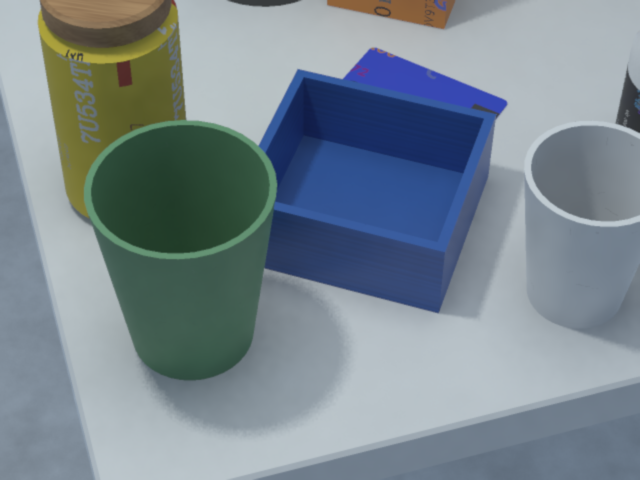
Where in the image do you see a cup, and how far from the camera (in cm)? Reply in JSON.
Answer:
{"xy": [178, 213], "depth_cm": 71.0}

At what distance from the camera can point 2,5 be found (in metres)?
0.885

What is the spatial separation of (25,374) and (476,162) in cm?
85.7

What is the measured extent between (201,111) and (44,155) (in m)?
0.087

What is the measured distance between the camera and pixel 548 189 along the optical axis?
72.0 cm

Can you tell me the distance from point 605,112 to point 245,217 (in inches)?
9.33

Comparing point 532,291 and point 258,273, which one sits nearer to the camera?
point 258,273

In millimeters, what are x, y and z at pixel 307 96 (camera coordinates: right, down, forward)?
(-6, -74, 789)

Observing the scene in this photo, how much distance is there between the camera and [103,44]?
0.678 m

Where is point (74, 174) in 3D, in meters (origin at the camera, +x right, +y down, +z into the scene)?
(-0.119, -0.032, 0.748)

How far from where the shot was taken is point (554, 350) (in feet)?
2.364

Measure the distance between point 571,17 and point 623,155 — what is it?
19.5cm

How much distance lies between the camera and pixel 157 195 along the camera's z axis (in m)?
0.700

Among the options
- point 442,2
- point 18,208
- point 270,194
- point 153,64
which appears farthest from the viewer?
point 18,208

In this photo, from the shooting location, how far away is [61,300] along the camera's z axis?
2.423 ft

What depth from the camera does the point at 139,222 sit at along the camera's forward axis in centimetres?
70.2

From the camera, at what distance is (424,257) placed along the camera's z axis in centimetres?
70.9

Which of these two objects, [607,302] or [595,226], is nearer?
[595,226]
